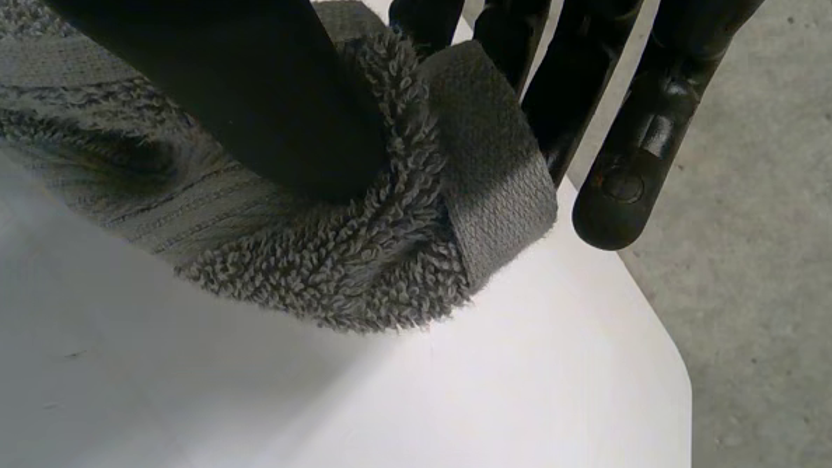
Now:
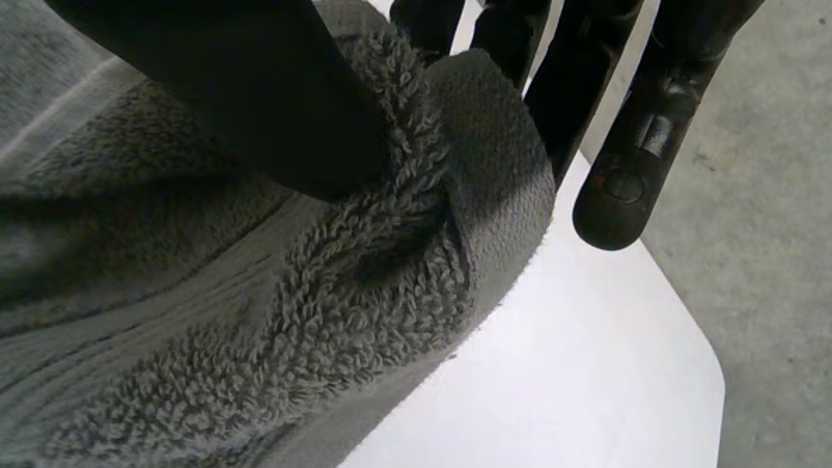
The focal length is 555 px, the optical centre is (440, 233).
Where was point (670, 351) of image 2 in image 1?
[642, 351]
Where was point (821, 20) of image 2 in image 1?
[790, 19]
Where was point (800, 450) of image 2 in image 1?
[762, 451]
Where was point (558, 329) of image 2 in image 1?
[540, 327]
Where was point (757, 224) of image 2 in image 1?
[724, 224]
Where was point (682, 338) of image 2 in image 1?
[652, 339]
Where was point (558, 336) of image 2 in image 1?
[540, 334]
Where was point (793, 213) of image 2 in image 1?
[760, 212]
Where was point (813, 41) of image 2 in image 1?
[781, 39]
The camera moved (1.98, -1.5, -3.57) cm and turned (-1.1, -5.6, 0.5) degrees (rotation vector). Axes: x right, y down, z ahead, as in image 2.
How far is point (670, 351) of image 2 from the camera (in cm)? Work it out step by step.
Match in image 1: (642, 351)
Lens distortion: small
Without the rotation = (642, 351) rotated by (1.1, 5.6, -0.5) degrees = (706, 343)
Parallax in x = 706 - 670 = 36 px
Pixels from centre = 706 - 440 = 266 px
Depth = (focal length × move right - pixels from centre × move ahead) / parallax = (555 × 1.98 - 266 × (-3.57)) / 36 = (1098.9 - (-949.62)) / 36 = 2048.52 / 36 = 56.9 cm
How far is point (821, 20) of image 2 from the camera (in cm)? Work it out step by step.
Match in image 1: (790, 19)
Lens distortion: small
Without the rotation = (790, 19) rotated by (1.1, 5.6, -0.5) degrees = (872, -13)
Parallax in x = 872 - 821 = 51 px
Pixels from centre = 872 - 440 = 432 px
Depth = (focal length × move right - pixels from centre × move ahead) / parallax = (555 × 1.98 - 432 × (-3.57)) / 51 = (1098.9 - (-1542.24)) / 51 = 2641.14 / 51 = 51.8 cm
